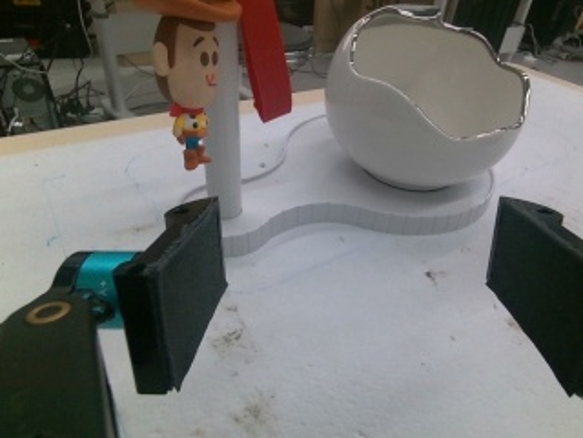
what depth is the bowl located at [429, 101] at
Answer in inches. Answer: About 12.7 inches
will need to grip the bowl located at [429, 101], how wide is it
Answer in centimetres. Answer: About 12.3 centimetres
